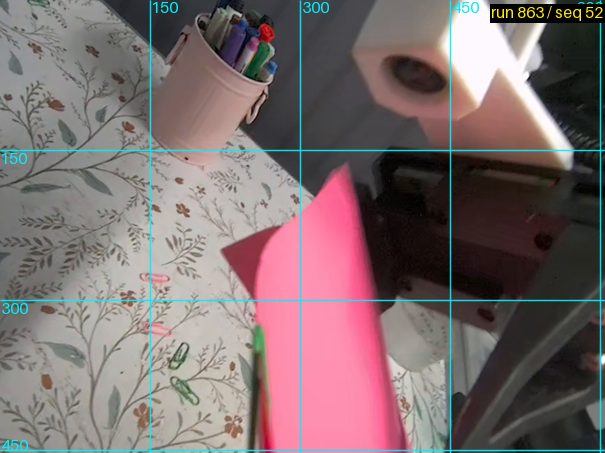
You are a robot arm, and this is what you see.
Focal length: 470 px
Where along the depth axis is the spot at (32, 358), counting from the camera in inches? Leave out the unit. 11.2
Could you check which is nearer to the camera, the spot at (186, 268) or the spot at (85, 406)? spot at (85, 406)
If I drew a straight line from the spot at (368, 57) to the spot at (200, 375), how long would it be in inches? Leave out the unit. 11.3
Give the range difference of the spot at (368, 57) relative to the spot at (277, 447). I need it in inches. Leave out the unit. 2.1
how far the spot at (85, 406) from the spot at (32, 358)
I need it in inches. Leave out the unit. 1.8
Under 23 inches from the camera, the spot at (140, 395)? Yes
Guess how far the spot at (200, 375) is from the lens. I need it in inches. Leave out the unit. 14.4
